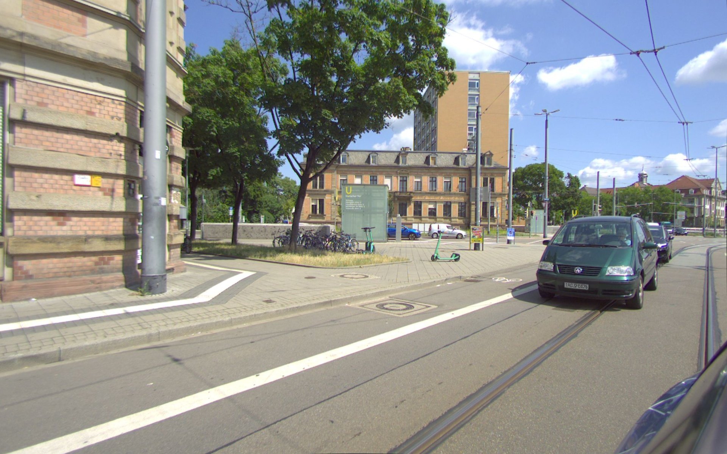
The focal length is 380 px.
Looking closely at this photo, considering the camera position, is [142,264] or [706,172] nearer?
[142,264]

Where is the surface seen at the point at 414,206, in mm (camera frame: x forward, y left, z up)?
(71534, -10588, 3034)

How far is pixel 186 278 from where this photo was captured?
317 inches

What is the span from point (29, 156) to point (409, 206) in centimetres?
6088

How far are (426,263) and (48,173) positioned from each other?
10.5 metres

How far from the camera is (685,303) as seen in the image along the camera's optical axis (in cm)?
727

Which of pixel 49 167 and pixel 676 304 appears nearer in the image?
pixel 49 167

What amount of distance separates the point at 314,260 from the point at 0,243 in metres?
7.86

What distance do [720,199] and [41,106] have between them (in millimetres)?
83754

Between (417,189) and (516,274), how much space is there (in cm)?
5465

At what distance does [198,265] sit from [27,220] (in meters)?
5.75

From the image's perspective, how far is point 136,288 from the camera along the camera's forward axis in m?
6.87

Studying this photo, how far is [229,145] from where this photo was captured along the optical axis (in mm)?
19577

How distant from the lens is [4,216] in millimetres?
5946

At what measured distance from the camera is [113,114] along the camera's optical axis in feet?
22.5

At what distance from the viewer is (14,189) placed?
19.4 feet

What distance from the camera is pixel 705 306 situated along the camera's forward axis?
7020mm

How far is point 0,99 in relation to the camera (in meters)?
5.96

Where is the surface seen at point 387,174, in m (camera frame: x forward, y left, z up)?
(65.14, -5.00, 7.96)

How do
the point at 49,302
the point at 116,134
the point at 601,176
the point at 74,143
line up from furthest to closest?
the point at 601,176, the point at 116,134, the point at 74,143, the point at 49,302

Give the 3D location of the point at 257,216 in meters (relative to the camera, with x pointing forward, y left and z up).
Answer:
(68.70, 18.43, 1.00)

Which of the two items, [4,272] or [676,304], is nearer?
[4,272]

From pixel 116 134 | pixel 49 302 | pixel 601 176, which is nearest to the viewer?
pixel 49 302
